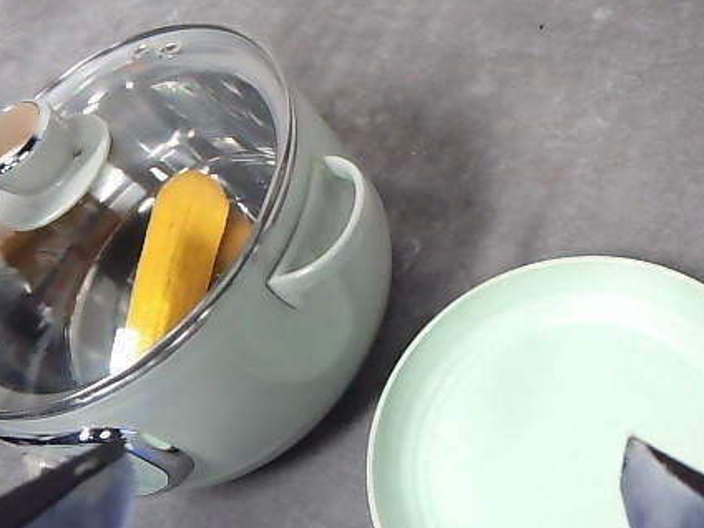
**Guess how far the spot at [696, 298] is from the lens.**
13.8 in

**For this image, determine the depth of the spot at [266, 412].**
14.7 in

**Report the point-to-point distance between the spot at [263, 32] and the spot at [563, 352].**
16.6 in

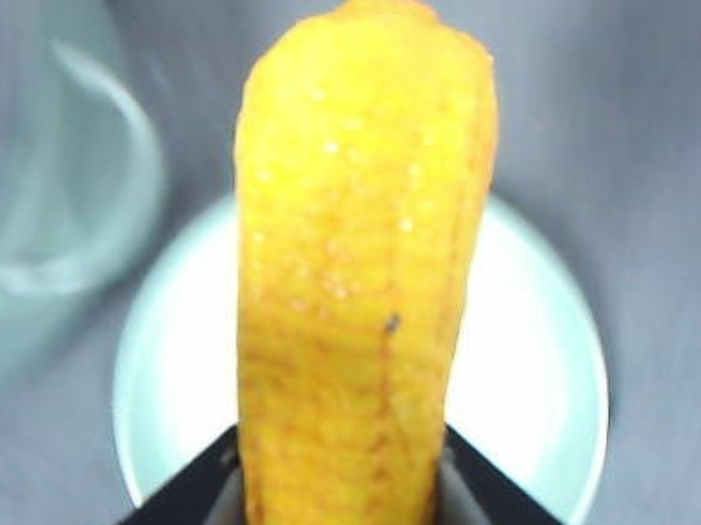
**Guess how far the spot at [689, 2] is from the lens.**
14.4 in

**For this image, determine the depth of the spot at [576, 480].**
13.4 in

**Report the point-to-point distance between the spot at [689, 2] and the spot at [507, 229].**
5.2 in

